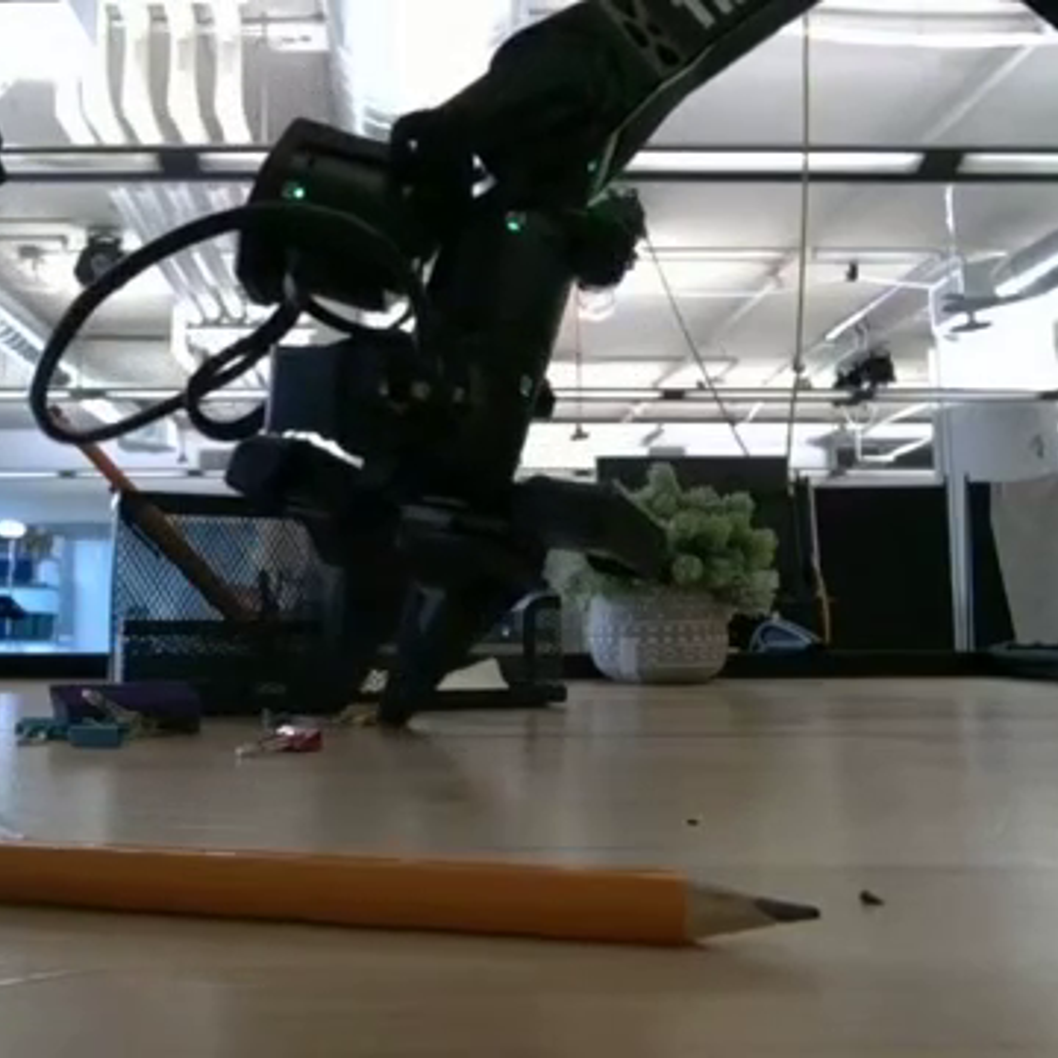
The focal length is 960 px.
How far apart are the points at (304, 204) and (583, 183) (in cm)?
11.5
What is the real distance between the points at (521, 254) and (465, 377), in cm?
7.8
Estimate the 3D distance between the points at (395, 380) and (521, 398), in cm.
8.0
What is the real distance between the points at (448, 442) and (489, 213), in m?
0.097
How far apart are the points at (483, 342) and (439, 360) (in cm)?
5.2
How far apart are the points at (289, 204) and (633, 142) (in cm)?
14.7
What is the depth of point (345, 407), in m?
0.309
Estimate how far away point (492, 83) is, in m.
0.357
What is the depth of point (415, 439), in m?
0.329
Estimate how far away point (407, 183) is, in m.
0.376
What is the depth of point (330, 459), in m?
0.411
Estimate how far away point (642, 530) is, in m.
0.315
